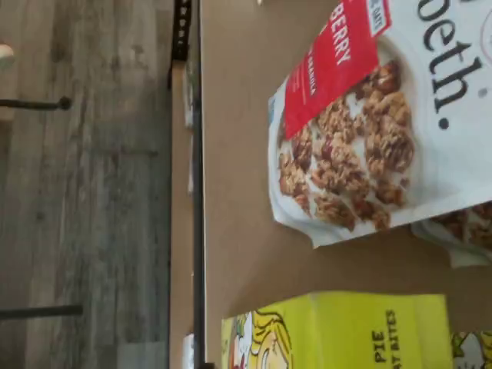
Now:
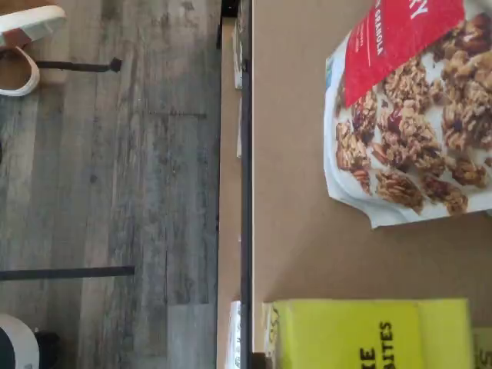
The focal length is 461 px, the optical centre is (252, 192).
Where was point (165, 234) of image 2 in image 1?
[115, 272]
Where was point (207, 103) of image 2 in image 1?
[158, 140]
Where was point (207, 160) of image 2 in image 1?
[159, 196]
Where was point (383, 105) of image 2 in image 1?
[317, 137]
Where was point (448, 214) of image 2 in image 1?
[376, 230]
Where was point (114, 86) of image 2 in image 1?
[63, 124]
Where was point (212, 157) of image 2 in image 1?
[163, 193]
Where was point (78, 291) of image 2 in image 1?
[22, 332]
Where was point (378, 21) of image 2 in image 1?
[311, 67]
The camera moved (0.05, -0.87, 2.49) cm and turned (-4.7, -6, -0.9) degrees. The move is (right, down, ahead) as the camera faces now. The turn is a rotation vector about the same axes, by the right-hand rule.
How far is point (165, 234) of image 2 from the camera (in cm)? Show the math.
In image 1: (115, 272)
Lens distortion: small
With the camera's turn undone = (115, 272) rotated by (4.7, 6, 0.9) degrees = (166, 230)
Parallax in y = 230 - 234 = -4 px, too small to triangulate
Depth by eye ≈ 100.1 cm
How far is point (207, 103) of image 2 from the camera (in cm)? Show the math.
In image 1: (158, 140)
Lens distortion: small
With the camera's turn undone = (158, 140) rotated by (4.7, 6, 0.9) degrees = (208, 101)
Parallax in y = 101 - 103 = -2 px, too small to triangulate
Depth by eye ≈ 108.9 cm
